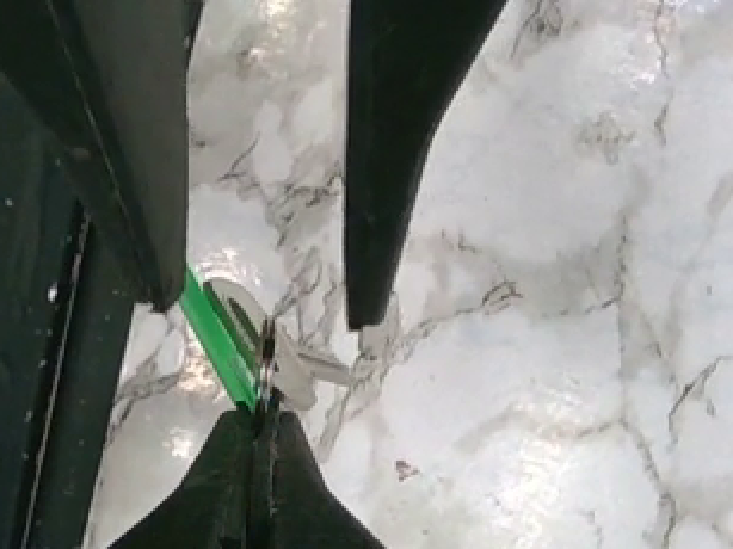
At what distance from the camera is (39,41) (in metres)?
0.09

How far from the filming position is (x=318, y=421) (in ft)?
1.08

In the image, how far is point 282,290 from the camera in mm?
326

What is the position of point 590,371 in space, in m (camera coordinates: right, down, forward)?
(0.074, 0.033, 0.318)

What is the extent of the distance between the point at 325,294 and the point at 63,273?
0.10m

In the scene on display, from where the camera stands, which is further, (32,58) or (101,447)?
(101,447)

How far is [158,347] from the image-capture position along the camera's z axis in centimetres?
33.2

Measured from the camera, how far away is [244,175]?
32.4 cm

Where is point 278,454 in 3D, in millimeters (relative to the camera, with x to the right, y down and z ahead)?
(-12, 24, 122)

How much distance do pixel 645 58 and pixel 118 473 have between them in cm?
23.2

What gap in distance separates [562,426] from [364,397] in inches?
2.67

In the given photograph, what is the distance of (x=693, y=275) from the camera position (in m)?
0.31

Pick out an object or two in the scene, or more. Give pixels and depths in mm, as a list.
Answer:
- key (218,337): 145 mm

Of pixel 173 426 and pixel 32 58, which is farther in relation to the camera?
pixel 173 426

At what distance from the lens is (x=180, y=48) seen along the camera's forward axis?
0.12m

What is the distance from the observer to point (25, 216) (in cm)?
33.5

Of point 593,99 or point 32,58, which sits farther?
point 593,99

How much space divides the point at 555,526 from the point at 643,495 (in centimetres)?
3.1
